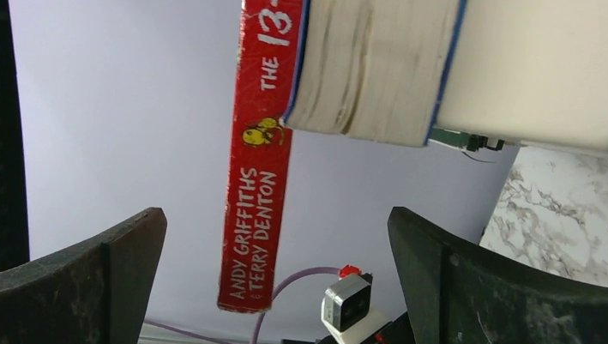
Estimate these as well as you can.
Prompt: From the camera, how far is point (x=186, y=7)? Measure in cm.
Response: Depth: 60.2 centimeters.

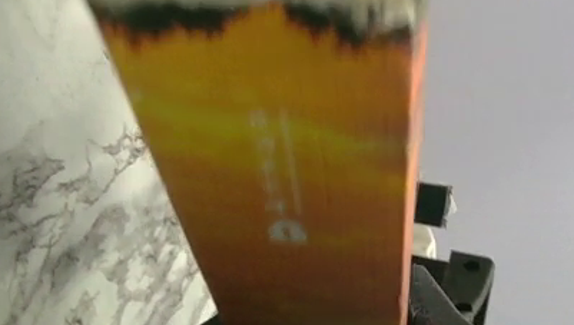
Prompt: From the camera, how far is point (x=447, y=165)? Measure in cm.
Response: Depth: 62.2 centimeters.

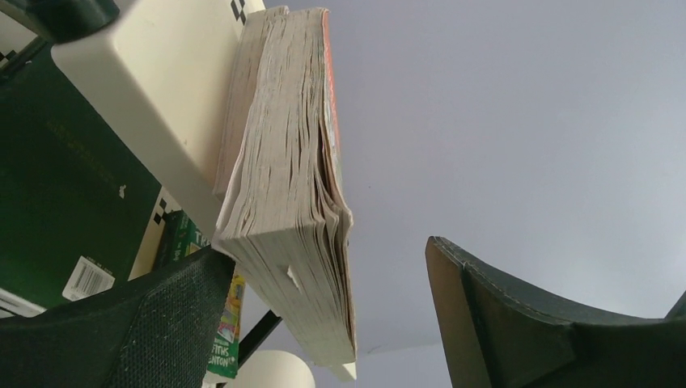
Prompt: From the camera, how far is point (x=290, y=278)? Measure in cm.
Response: Depth: 13.1 centimeters.

